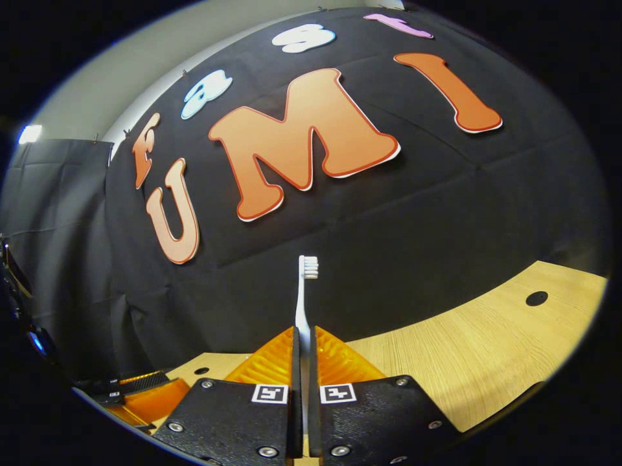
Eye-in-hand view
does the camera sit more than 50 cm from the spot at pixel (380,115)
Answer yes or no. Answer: no
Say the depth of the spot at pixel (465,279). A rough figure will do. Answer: 32 cm
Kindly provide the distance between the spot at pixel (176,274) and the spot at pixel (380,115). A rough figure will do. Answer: 69 cm
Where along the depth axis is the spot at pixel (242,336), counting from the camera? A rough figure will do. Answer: 49 cm
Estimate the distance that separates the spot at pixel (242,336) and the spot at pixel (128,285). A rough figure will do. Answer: 53 cm
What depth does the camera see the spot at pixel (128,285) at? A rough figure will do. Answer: 54 cm
